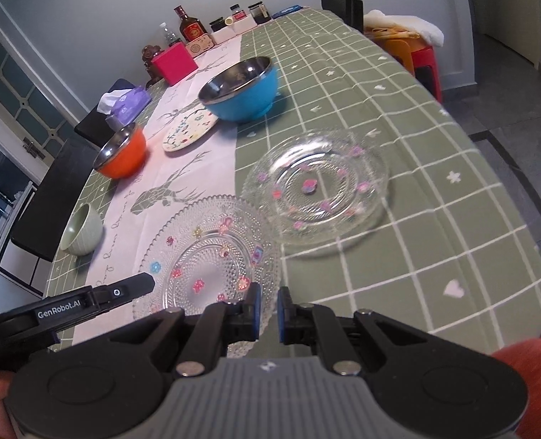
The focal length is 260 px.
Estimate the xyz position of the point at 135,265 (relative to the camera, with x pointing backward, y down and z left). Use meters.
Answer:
(-0.321, 0.060, 0.180)

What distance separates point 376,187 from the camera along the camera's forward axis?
234mm

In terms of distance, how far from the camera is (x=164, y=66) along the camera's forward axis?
2.455 ft

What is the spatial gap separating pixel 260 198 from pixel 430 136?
199 millimetres

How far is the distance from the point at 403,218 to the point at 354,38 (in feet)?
1.560

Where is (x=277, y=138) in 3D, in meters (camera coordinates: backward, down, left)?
(-0.345, -0.108, -0.009)

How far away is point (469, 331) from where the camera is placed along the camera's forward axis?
132 millimetres

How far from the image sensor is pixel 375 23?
30.26 inches

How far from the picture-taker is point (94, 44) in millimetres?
895

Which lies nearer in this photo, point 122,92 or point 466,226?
point 466,226

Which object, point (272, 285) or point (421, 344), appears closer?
point (421, 344)

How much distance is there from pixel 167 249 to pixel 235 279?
0.070 meters

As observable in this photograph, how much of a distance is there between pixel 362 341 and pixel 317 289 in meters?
0.129

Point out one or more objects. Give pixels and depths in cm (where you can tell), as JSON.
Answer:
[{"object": "smoother glass plate", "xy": [317, 188]}, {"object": "table", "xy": [434, 216], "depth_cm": 19.2}, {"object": "beaded glass plate", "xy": [210, 256]}, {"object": "bottle", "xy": [192, 27], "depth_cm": 89.9}]

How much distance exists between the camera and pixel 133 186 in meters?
0.462

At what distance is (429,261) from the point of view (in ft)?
0.573

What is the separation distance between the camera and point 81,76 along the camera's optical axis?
1016mm

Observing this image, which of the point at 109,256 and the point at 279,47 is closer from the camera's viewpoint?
the point at 109,256
